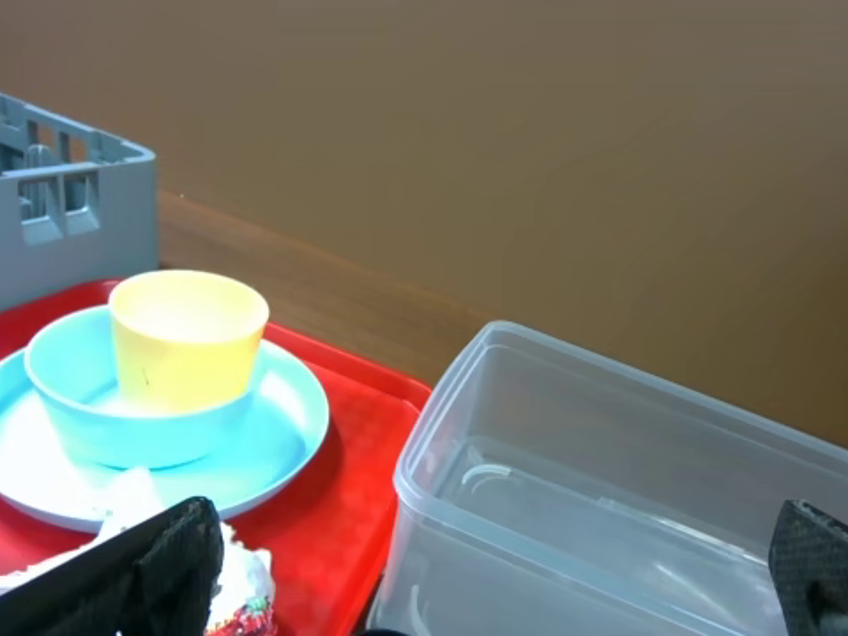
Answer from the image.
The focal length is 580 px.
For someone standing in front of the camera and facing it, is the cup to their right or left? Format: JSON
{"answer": "right"}
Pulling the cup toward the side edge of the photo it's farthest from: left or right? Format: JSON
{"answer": "right"}
